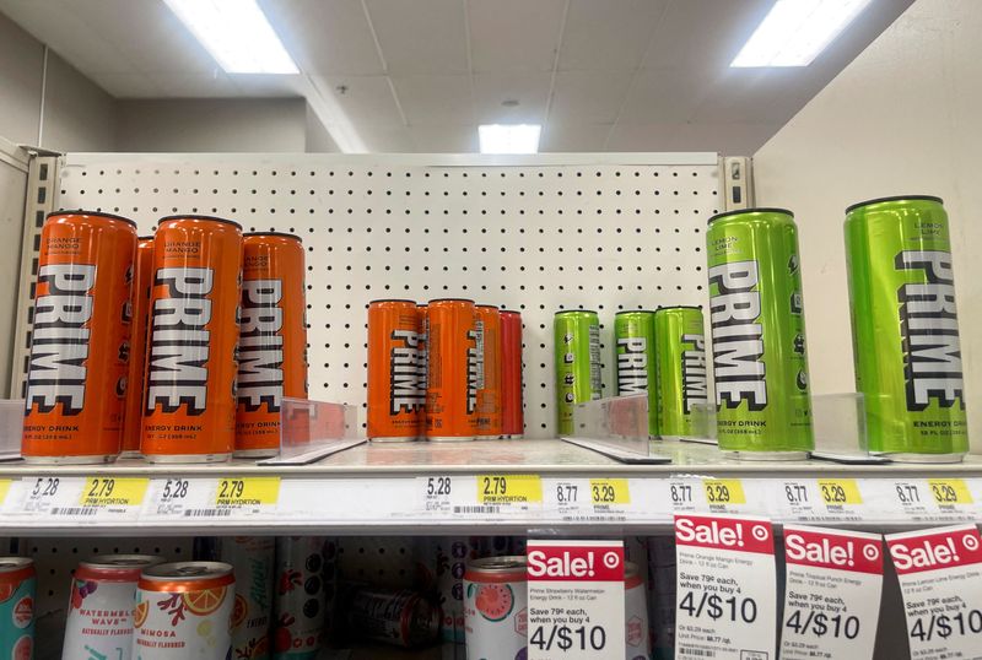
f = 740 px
When you look at this photo, can you tell me which of the two, the spot at <934, 147> or the green energy drink can @ <905, 328>, is positioned farther away from the camera that took it?
a. the green energy drink can @ <905, 328>
b. the spot at <934, 147>

b. the spot at <934, 147>

When you look at this photo, can you tell me which of the two, the spot at <829, 196> or the spot at <734, 515>, is positioned farther away from the camera that took it?
a. the spot at <829, 196>
b. the spot at <734, 515>

a. the spot at <829, 196>

What's the z-distance of the yellow price tag @ <113, 492> from the camera?
a. 29 centimetres
b. 41 centimetres

b. 41 centimetres

